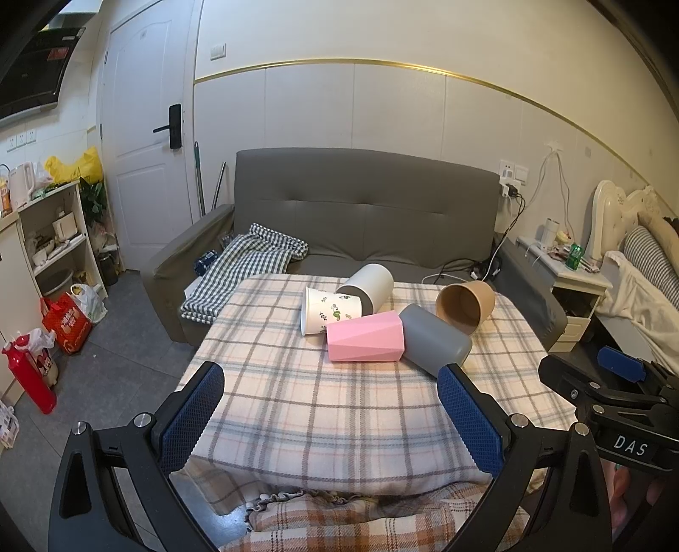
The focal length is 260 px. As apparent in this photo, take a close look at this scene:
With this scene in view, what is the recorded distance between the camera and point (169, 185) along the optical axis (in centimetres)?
118.2

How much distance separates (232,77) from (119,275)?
1.581 m

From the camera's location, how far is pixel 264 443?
235mm

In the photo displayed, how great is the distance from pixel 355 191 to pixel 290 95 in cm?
53.7

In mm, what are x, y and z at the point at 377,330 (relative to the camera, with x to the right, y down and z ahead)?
(59, 49, 317)

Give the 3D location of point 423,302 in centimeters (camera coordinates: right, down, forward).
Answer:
(17.8, 2.2, 47.4)

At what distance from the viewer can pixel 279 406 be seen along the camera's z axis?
0.277 metres

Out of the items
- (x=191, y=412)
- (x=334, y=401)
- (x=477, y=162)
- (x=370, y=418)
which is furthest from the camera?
(x=477, y=162)

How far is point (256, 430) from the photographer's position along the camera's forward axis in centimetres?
24.7

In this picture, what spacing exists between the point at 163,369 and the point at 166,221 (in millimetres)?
895

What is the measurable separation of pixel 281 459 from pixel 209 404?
0.181 m

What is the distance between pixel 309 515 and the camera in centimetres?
16.8

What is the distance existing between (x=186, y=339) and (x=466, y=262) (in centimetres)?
116.5

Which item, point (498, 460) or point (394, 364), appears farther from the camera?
point (394, 364)

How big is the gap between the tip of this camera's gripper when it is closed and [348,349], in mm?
192

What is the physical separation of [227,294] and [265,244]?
31.5cm

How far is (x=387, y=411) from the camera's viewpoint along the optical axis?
276 millimetres

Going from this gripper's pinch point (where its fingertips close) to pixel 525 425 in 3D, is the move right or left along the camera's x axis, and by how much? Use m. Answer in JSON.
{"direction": "right", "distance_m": 0.063}

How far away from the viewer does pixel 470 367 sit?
0.332m

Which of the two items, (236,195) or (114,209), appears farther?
(114,209)

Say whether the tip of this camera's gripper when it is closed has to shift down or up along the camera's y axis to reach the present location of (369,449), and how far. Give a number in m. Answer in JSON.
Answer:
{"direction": "down", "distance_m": 0.130}

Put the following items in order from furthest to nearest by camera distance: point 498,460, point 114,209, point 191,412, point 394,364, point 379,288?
1. point 114,209
2. point 379,288
3. point 394,364
4. point 191,412
5. point 498,460

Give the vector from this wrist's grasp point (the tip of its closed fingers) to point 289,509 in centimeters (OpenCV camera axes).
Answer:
(-3.7, 16.6, 4.5)

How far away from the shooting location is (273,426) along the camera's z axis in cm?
25.4

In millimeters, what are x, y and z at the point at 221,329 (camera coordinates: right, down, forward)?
(-170, 60, 383)

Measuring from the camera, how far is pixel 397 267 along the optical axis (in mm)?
1019

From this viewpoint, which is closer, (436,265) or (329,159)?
(329,159)
